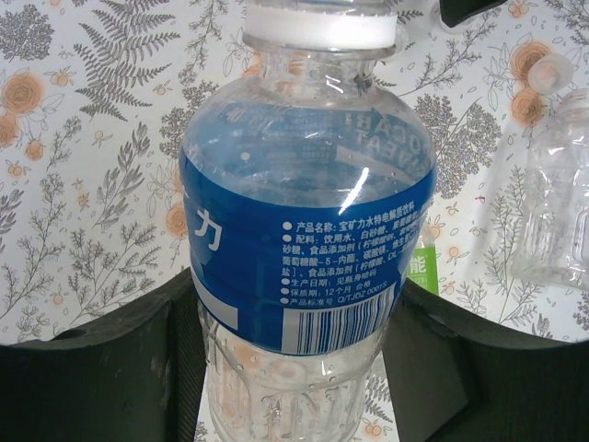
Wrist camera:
- sensor-to-colourless bottle near 557,203 distance: 32 cm
- the blue-labelled bottle near 308,231 observed depth: 7 cm
- distance camera to the white cap near 317,24: 6 cm
